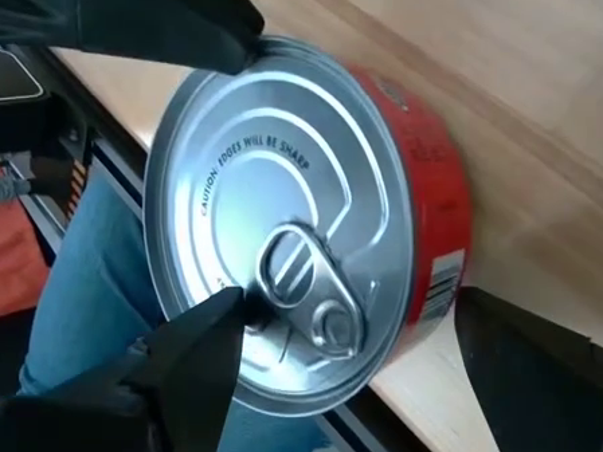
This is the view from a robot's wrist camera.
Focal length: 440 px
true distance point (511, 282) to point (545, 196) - 24 mm
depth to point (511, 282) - 111 mm
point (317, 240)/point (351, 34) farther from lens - point (351, 34)
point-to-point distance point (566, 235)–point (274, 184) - 69 mm
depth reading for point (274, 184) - 106 mm
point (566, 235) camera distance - 100 mm
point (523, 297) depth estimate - 110 mm
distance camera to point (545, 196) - 100 mm
